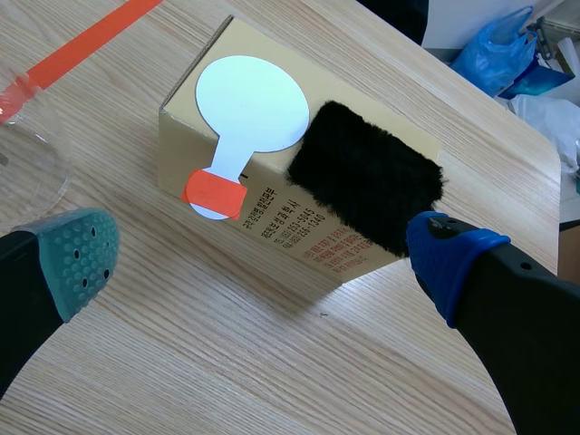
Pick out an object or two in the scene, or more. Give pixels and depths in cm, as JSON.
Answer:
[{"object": "paddle", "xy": [246, 112], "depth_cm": 21.5}]

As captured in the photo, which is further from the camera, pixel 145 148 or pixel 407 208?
pixel 145 148

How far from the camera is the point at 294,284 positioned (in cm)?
30.5

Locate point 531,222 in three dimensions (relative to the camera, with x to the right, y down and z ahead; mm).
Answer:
(294, 9, 437)

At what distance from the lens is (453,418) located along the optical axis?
0.312 m

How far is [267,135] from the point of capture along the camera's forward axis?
213 mm

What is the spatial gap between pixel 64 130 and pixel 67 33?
101mm

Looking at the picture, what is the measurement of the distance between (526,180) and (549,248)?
94mm

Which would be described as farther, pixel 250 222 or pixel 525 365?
pixel 250 222

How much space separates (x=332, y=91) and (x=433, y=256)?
17.6 cm

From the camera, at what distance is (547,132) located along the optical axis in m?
1.859

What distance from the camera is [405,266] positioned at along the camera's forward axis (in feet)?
1.144

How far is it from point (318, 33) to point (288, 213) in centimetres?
28.9

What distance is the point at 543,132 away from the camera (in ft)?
6.125

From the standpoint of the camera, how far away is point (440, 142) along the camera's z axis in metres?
0.433

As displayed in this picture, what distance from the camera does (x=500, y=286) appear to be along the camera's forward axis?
0.251 ft

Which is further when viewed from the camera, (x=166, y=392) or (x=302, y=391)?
(x=302, y=391)

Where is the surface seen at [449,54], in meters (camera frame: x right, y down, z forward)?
(0.795, -0.829, 1.809)
